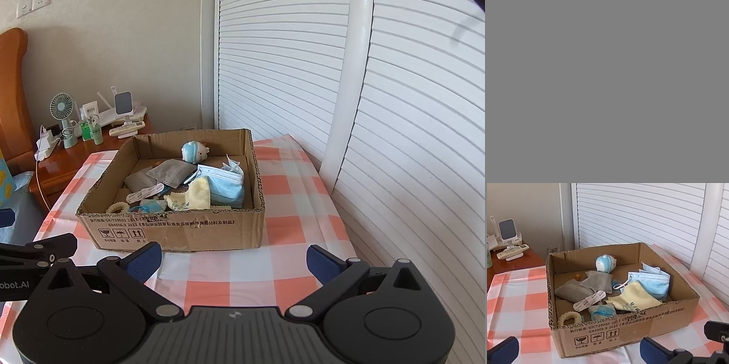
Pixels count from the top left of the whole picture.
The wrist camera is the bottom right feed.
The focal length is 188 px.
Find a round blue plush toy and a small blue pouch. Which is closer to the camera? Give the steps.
Round blue plush toy: pixel (605, 263), depth ≈ 43.7 cm
Small blue pouch: pixel (603, 311), depth ≈ 32.4 cm
Comparison: 32.4 < 43.7
Closer to the camera: small blue pouch
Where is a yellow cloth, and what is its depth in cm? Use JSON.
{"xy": [634, 299], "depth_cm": 34.3}
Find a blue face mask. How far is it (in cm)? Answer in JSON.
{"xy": [652, 282], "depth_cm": 35.2}
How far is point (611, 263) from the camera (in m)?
0.439
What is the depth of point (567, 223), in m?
1.051
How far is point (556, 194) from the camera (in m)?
0.931
